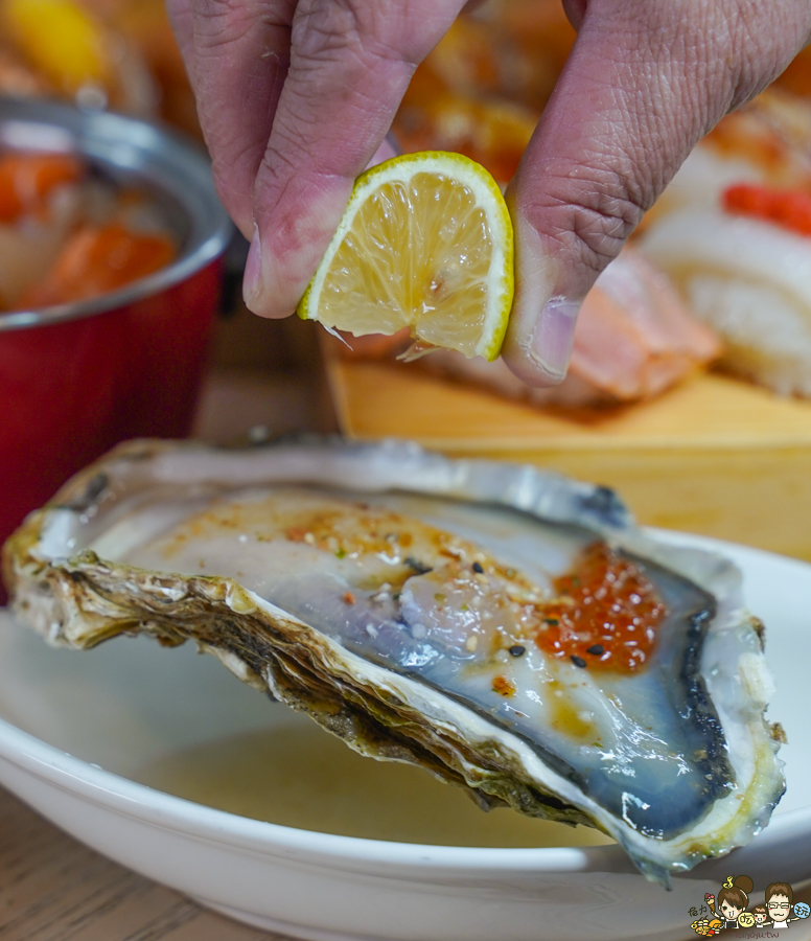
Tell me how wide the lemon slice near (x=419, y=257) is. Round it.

4 centimeters

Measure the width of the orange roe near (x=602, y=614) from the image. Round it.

2 centimeters

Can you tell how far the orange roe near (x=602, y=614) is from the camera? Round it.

28 centimeters

